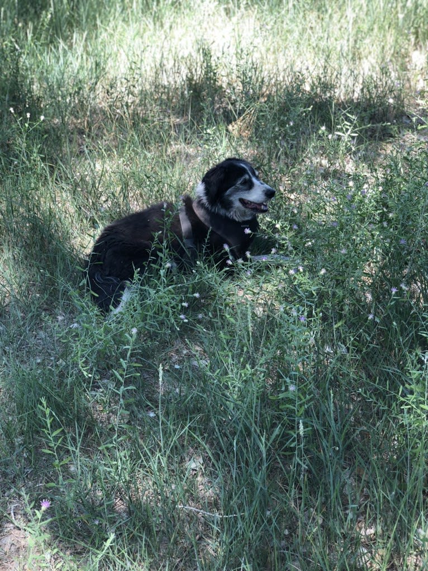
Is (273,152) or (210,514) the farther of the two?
(273,152)

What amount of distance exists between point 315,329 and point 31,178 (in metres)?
2.84

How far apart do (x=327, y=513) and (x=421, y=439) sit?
52 centimetres

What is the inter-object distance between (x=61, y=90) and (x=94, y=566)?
189 inches

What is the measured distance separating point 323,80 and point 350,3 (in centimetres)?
165

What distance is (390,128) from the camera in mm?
5879

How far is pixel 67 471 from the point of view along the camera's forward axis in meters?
2.96

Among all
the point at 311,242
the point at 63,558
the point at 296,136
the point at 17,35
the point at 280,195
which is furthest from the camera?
the point at 17,35

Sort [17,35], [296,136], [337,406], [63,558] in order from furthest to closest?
1. [17,35]
2. [296,136]
3. [337,406]
4. [63,558]

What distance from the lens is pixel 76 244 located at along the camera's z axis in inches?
181

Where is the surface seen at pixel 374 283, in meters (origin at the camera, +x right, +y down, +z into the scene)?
(0.94, -0.01, 3.59)

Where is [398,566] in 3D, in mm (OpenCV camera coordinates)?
(718, 1091, 2381)

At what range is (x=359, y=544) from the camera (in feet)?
7.88

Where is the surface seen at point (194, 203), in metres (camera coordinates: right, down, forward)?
(-0.15, -0.61, 4.52)

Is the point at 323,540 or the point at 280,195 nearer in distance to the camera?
the point at 323,540

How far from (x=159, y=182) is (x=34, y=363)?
209 cm

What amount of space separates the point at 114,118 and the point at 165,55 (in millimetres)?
1501

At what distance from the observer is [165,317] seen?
3.72 metres

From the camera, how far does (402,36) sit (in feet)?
22.9

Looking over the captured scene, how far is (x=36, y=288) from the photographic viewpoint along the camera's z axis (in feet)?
14.0

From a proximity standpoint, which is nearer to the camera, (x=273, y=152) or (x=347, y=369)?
(x=347, y=369)

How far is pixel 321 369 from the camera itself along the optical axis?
314 cm

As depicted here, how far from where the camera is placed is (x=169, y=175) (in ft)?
16.8
